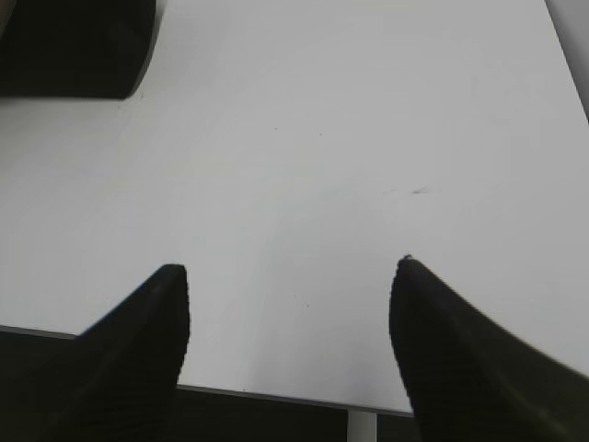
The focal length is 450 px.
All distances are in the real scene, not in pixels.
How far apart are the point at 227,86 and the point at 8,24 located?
7.26 inches

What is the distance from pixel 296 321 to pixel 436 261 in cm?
11.8

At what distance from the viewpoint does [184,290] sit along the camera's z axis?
0.376 ft

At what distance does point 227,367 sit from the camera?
0.30 metres

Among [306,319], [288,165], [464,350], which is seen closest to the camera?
[464,350]

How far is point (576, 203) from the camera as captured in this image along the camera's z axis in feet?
1.25

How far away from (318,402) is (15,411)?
0.861ft

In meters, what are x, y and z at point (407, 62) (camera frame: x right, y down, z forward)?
(0.112, -0.144, 0.461)

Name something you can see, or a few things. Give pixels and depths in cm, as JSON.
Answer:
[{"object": "bag", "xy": [75, 47], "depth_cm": 39.6}]

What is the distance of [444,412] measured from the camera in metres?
0.09

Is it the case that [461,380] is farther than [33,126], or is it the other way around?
[33,126]

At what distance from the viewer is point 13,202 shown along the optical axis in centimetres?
36.3

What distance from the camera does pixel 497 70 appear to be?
18.11 inches

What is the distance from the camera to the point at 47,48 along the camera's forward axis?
393mm

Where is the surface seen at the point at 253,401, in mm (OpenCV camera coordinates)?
(-31, 141, 326)

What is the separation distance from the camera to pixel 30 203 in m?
0.36

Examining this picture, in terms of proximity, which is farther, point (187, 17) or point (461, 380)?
point (187, 17)

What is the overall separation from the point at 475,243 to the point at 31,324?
33.0 centimetres
